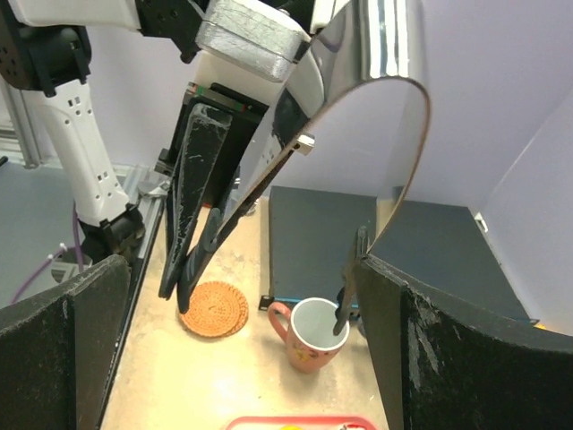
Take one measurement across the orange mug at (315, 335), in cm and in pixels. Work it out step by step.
Physical size: about 8.7 cm
Opposite edges: (299, 302), (328, 361)
Size in the image = sqrt((328 - 299)^2 + (361 - 302)^2) = 66 px
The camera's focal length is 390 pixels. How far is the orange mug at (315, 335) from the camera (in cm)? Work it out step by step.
Depth = focal length * physical size / size in the image = 390 * 8.7 / 66 = 51.4 cm
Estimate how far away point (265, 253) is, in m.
0.750
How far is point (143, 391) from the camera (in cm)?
54.5
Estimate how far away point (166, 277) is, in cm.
24.7
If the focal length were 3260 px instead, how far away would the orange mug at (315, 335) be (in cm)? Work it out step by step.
Depth = focal length * physical size / size in the image = 3260 * 8.7 / 66 = 429.7 cm
